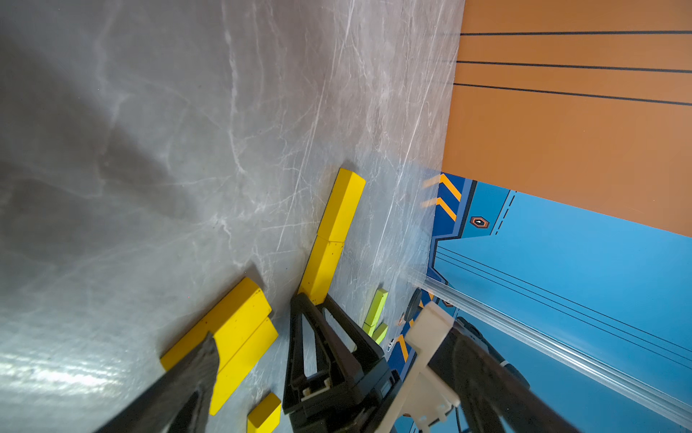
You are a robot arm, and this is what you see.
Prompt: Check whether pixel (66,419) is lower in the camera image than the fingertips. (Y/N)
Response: Y.

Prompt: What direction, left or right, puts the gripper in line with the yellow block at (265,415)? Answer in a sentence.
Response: Compared with the jaws, the yellow block at (265,415) is off to the left.

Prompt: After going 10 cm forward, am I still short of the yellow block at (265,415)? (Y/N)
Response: N

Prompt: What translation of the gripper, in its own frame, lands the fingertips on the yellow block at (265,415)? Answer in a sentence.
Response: Shift 6.7 cm to the left, 16.8 cm down and 5.8 cm forward.

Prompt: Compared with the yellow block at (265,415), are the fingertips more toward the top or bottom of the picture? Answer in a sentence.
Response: The fingertips are nearer the top of the picture than the yellow block at (265,415).

